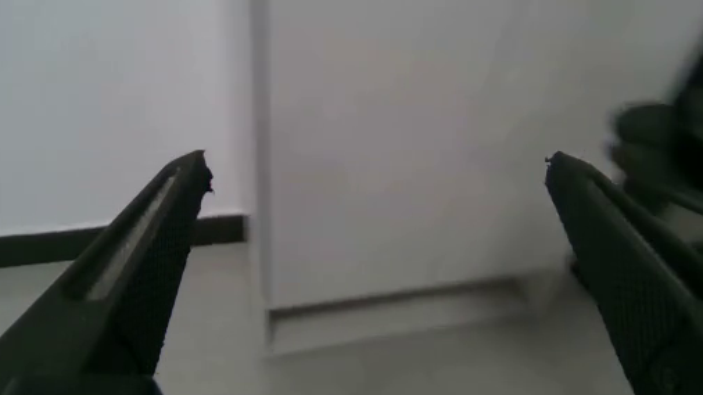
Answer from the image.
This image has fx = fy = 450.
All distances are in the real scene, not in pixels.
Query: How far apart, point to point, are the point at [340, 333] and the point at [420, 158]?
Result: About 0.330 metres apart.
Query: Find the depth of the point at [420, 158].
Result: Its depth is about 0.461 metres.
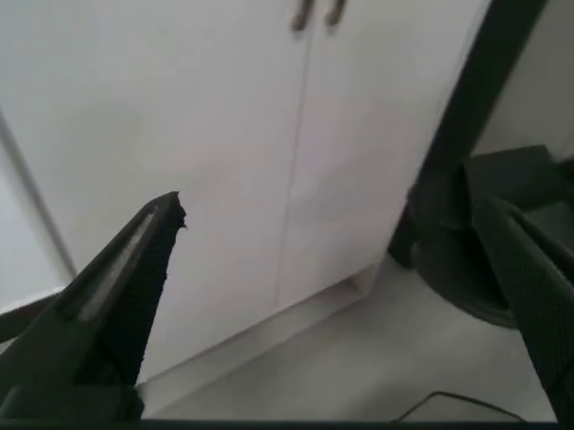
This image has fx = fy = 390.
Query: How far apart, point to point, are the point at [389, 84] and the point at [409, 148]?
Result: About 0.110 metres apart.
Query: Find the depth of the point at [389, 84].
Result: Its depth is about 0.374 metres.
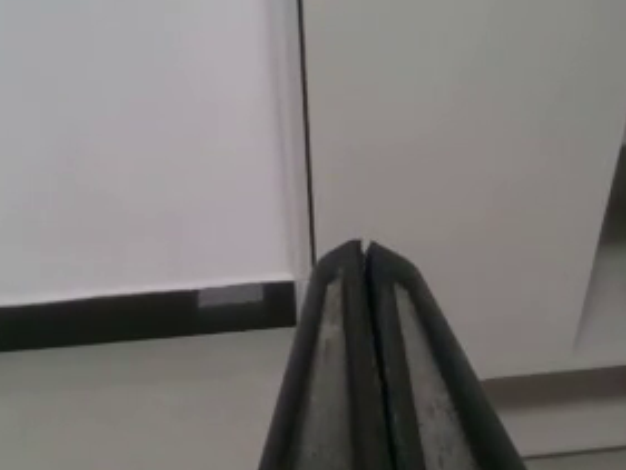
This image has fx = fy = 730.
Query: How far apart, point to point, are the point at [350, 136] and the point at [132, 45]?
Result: About 0.280 metres apart.
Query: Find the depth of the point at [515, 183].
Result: Its depth is about 0.509 metres.
